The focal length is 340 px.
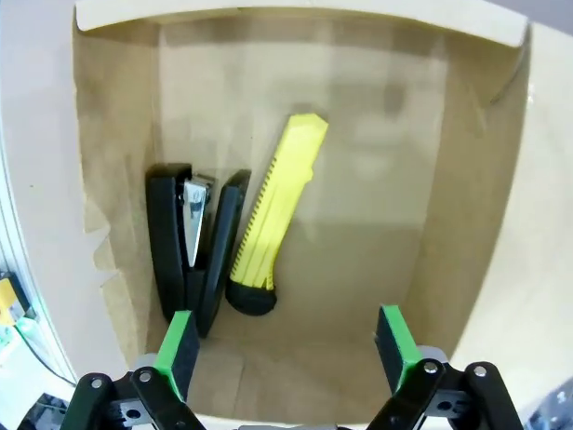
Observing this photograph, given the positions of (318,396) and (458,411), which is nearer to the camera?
(458,411)

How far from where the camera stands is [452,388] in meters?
0.085

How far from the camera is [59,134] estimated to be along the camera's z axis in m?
0.203

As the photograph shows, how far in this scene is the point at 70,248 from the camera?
0.788ft

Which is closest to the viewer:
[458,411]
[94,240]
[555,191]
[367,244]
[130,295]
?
[458,411]

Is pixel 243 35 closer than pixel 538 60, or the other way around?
pixel 538 60

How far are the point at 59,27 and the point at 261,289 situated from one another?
24.2 cm

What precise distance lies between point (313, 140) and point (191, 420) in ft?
0.514

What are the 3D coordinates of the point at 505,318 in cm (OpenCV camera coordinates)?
(11.6, 5.4, 14.5)

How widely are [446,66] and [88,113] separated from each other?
19.6cm

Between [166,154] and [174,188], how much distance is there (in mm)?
32

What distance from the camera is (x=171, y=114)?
0.197 meters

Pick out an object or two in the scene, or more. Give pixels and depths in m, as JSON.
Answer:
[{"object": "black chunky gadget", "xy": [173, 248], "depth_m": 0.207}, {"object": "box", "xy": [477, 204], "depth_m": 0.147}, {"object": "yellow-and-black utility knife", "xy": [274, 208], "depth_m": 0.208}]

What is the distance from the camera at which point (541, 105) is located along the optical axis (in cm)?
10.2

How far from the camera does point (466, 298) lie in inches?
5.93

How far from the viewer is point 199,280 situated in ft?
0.714

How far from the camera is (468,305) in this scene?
0.148m

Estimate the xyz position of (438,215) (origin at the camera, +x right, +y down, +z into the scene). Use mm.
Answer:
(94, 0, 195)
